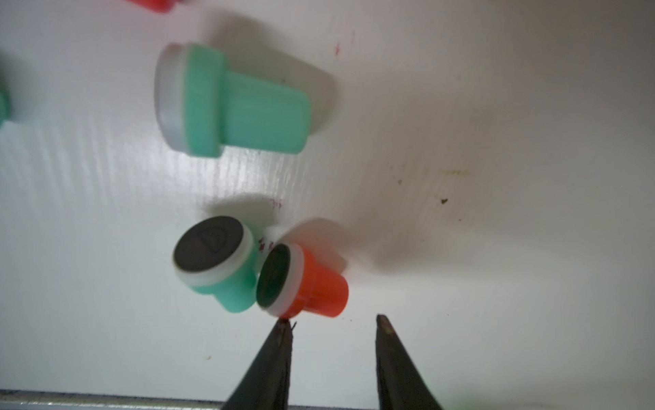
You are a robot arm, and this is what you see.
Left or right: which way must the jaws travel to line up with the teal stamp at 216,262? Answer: Left.
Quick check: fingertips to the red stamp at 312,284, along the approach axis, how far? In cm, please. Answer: 0.5 cm.
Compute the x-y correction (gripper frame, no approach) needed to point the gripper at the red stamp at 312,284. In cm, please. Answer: 0.9 cm left, 2.0 cm up.
